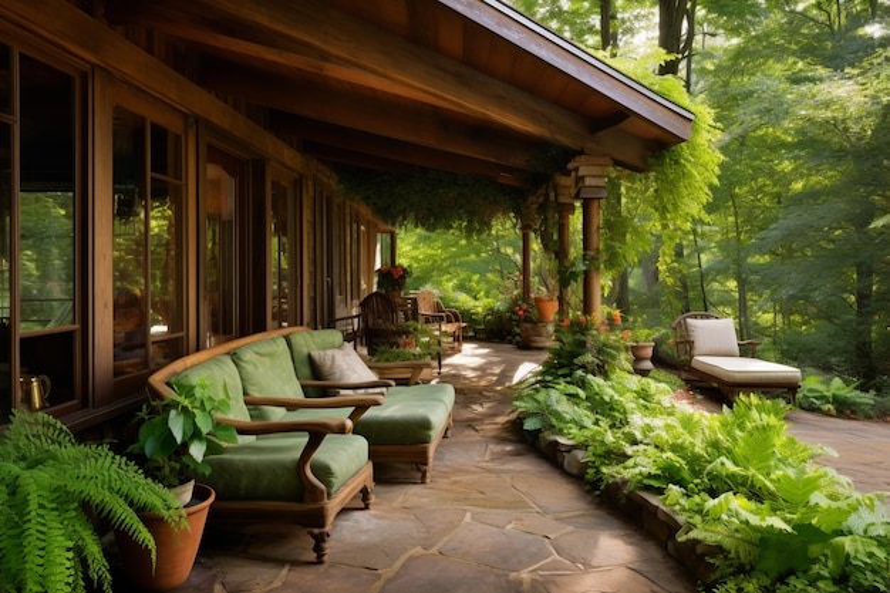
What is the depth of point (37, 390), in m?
2.492
